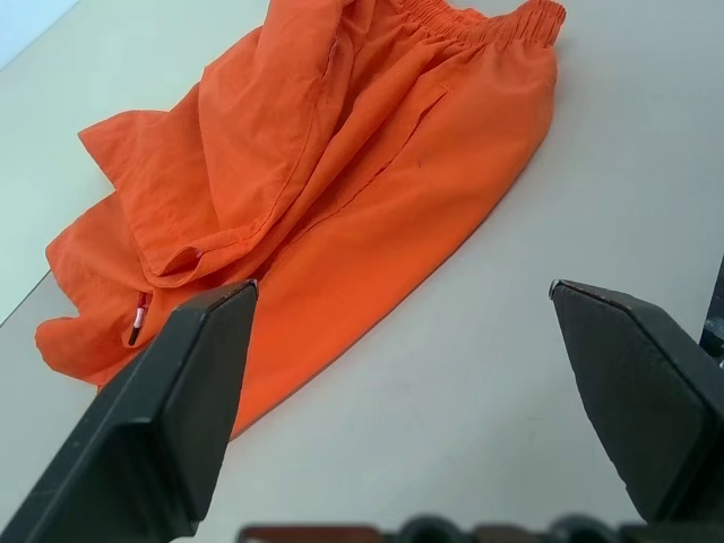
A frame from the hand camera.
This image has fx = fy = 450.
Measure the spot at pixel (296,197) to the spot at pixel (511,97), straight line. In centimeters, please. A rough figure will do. 13 cm.
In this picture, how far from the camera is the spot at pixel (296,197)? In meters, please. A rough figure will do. 0.25 m.
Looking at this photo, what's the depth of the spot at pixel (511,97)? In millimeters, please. 239 mm.
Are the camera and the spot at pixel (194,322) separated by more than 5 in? No.
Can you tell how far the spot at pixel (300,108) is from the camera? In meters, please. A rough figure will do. 0.26 m.
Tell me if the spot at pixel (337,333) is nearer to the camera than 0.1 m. No.
